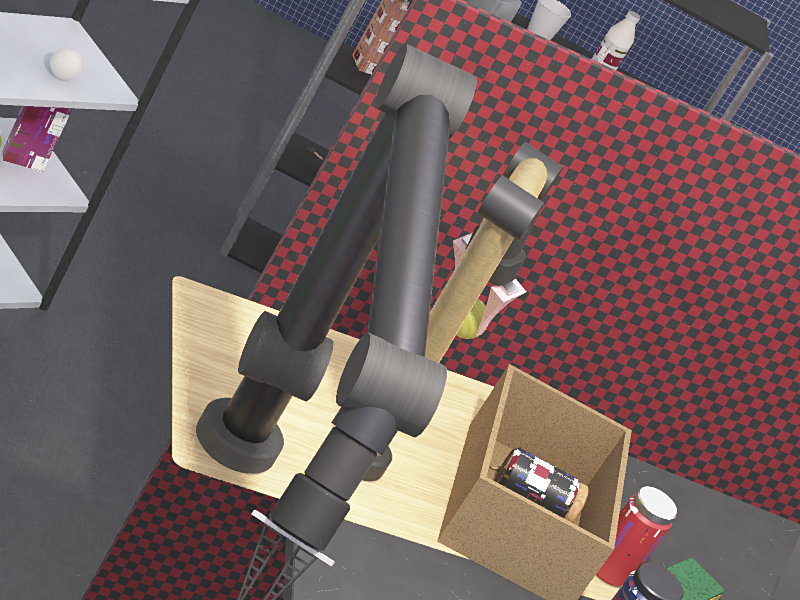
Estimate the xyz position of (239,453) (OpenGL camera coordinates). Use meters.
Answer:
(-0.204, -0.195, -2.626)

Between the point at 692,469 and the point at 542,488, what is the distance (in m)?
0.786

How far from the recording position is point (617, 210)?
326.7 cm

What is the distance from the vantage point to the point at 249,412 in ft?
8.604

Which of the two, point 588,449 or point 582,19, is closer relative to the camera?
point 588,449

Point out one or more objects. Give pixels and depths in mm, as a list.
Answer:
- jar [543,484]: 2835 mm

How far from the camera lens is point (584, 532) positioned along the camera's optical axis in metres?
2.688

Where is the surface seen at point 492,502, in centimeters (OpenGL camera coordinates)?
(12.0, -26.3, -268.8)

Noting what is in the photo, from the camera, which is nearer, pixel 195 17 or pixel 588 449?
pixel 588 449

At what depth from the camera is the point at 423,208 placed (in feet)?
7.699

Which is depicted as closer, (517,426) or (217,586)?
(517,426)

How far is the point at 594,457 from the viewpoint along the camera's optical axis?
9.748ft

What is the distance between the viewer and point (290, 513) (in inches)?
87.27

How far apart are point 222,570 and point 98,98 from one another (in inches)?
39.38

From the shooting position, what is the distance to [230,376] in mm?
2805

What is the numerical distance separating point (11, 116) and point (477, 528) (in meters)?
2.551

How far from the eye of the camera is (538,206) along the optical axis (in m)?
2.463

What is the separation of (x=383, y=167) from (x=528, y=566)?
0.598 m
